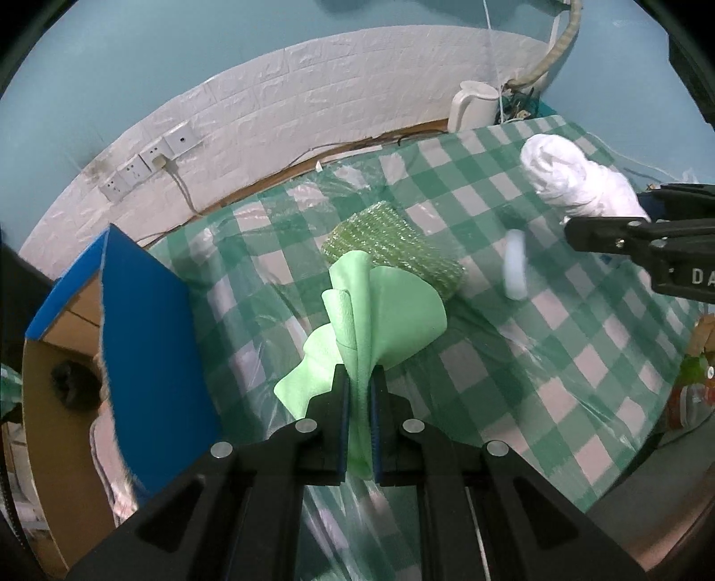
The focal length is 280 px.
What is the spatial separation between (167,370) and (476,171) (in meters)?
0.348

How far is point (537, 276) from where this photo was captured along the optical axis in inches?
8.69

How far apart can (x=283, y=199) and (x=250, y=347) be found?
144 millimetres

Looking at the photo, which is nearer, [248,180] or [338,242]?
[338,242]

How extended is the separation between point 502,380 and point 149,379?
0.812 ft

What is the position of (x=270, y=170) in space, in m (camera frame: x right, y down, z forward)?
(-0.264, -0.405, 0.748)

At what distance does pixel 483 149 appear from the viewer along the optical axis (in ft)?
0.886

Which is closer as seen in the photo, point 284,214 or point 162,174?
point 284,214

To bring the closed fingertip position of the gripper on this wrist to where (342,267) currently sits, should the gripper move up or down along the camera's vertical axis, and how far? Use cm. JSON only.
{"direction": "up", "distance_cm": 5.1}

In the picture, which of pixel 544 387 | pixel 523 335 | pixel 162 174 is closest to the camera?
pixel 544 387

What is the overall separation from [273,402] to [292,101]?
0.730 meters

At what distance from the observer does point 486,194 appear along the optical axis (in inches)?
10.07

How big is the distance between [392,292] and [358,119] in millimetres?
785

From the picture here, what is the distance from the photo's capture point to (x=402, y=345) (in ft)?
0.424

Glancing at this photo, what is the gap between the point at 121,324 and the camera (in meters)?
0.122

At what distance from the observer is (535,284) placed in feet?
0.714

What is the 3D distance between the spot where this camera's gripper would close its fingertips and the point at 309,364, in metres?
0.023

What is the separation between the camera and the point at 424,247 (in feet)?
0.725

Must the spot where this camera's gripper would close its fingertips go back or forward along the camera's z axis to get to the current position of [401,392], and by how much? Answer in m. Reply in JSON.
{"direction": "forward", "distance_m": 0.055}

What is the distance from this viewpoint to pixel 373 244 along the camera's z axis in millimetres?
218

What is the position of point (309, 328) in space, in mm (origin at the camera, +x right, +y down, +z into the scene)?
(-34, 20, 201)

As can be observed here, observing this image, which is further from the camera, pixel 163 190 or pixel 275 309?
pixel 163 190

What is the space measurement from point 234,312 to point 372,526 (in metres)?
0.192

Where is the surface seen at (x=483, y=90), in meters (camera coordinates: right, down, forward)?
(0.366, -0.607, 0.548)

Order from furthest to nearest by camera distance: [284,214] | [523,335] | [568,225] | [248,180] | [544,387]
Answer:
[248,180] → [284,214] → [523,335] → [544,387] → [568,225]

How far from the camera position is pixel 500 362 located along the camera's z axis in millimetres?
192

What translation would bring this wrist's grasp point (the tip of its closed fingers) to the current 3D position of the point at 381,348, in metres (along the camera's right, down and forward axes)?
(0.012, -0.013, -0.009)
